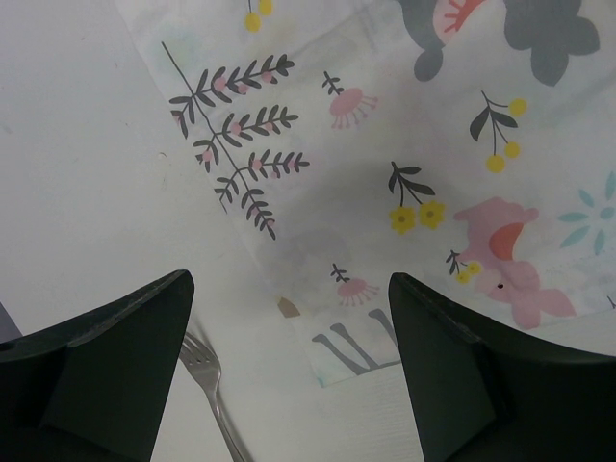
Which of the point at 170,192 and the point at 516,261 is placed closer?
the point at 516,261

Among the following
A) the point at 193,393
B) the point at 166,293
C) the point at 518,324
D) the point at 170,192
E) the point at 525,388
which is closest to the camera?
the point at 525,388

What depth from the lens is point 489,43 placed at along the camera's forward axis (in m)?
0.162

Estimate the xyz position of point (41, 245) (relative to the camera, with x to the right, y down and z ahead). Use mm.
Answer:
(-184, 6, 261)

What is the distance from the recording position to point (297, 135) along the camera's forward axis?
0.195m

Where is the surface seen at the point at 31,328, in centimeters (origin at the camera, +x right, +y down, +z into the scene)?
(-21.3, 7.1, 29.0)

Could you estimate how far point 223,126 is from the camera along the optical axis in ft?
0.665

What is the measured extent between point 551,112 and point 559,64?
19 mm

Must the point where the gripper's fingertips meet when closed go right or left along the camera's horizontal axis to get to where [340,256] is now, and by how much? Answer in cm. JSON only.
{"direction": "right", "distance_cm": 2.6}

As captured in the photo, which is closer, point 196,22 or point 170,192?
point 196,22

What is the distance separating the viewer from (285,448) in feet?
0.873

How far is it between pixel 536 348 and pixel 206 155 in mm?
183

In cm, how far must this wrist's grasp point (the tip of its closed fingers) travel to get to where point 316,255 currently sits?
6.6

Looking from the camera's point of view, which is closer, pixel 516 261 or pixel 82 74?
pixel 516 261

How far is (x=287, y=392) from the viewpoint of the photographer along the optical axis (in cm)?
25.0

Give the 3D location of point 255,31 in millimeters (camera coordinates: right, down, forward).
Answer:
(-24, -101, 183)

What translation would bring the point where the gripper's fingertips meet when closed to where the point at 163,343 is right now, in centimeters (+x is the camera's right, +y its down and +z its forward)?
(-4.0, 1.7, -2.8)

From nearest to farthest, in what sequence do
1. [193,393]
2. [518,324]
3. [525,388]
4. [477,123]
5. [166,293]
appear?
[525,388] → [166,293] → [477,123] → [518,324] → [193,393]

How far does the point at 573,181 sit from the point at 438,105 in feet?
0.232

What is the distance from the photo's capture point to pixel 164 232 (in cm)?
23.3

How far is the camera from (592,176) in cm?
16.8

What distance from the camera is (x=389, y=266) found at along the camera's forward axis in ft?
0.673

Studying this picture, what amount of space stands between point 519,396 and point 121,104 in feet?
0.754

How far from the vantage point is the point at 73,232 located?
25.0cm

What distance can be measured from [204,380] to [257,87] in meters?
0.196

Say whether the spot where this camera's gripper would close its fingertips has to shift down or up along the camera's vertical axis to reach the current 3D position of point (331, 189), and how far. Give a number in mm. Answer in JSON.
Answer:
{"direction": "up", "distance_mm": 42}

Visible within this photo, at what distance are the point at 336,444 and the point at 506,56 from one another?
247mm
